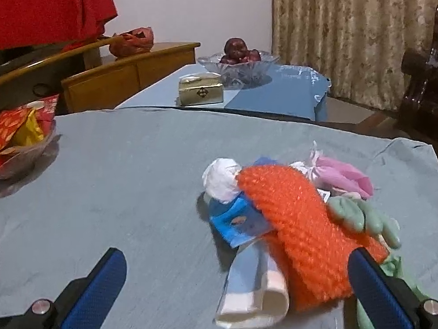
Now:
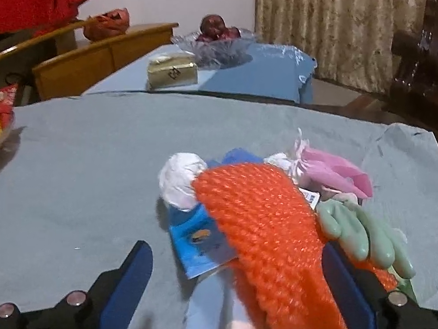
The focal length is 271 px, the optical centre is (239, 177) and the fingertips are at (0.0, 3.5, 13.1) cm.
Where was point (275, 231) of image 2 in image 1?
[297, 209]
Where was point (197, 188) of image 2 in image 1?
[240, 180]
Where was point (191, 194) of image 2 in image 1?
[231, 189]
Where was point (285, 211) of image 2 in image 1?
[304, 197]
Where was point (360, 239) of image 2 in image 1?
[358, 217]
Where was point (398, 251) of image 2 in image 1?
[385, 225]
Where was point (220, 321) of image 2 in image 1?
[256, 279]
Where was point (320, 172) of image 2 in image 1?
[330, 176]
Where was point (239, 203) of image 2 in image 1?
[272, 190]
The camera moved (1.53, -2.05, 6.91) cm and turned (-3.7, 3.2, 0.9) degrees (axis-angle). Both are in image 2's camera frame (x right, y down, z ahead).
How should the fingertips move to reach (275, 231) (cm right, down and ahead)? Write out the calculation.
Match in image 1: (297, 209)
Lens distortion: small
Without the rotation = (297, 209) rotated by (3.7, -3.2, -0.9) degrees = (281, 190)
Disparity in y = 190 − 231 = -41 px
Pixels from centre = 190 − 177 = 13 px
Depth = (focal length × move down − pixels from centre × move ahead) ÷ disparity = (271 × (-2.05) − 13 × 6.91) ÷ (-41) = (-555.55 − 89.83) ÷ (-41) = -645.38 ÷ (-41) = 15.7 cm
Right of the camera = (x − centre x) × depth ÷ focal length = (275 − 239) × 15.7 ÷ 271 = 2.1 cm
Down from the camera = (y − centre y) × depth ÷ focal length = (231 − 177) × 15.7 ÷ 271 = 3.1 cm
From the fingertips = (right, down, depth) − fingertips = (2.1, 3.1, 15.7) − (0.0, 3.5, 13.1) = (2.1, -0.4, 2.6) cm
Between the fingers? no
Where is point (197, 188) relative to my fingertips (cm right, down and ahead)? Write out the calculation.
Match in image 1: (240, 180)
Lens distortion: small
Without the rotation = (240, 180) rotated by (3.7, -3.2, -0.9) degrees = (225, 163)
Disparity in x = 225 − 197 = 28 px
Pixels from centre = 225 − 239 = -14 px
Depth = (focal length × move right − pixels from centre × move ahead) ÷ disparity = (271 × 1.53 − (-14) × 6.91) ÷ 28 = (414.63 − (-96.74)) ÷ 28 = 511.37 ÷ 28 = 18.3 cm
Right of the camera = (x − centre x) × depth ÷ focal length = (197 − 239) × 18.3 ÷ 271 = -2.8 cm
Down from the camera = (y − centre y) × depth ÷ focal length = (188 − 177) × 18.3 ÷ 271 = 0.7 cm
From the fingertips = (right, down, depth) − fingertips = (-2.8, 0.7, 18.3) − (0.0, 3.5, 13.1) = (-2.8, -2.8, 5.2) cm
Between the fingers? no
